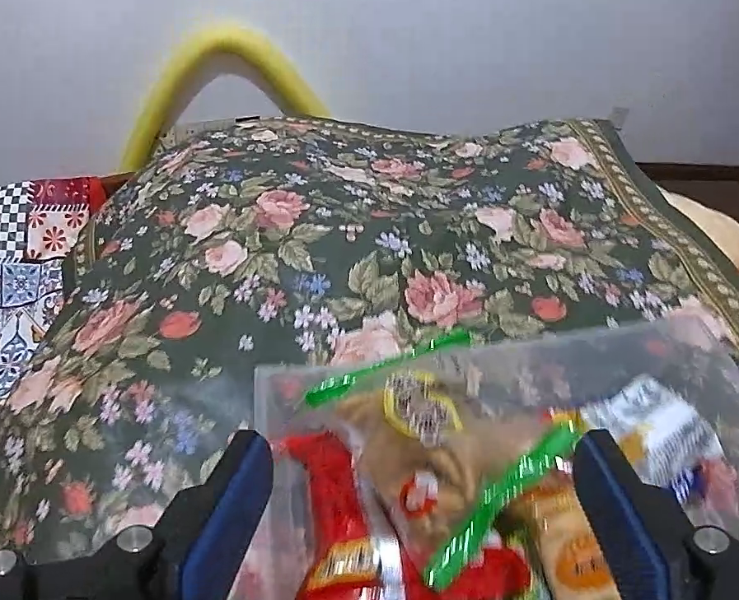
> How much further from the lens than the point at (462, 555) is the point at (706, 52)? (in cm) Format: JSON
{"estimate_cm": 122.5}
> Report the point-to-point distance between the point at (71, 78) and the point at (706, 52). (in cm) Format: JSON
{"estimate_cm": 206.3}
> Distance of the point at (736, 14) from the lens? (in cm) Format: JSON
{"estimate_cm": 127.6}
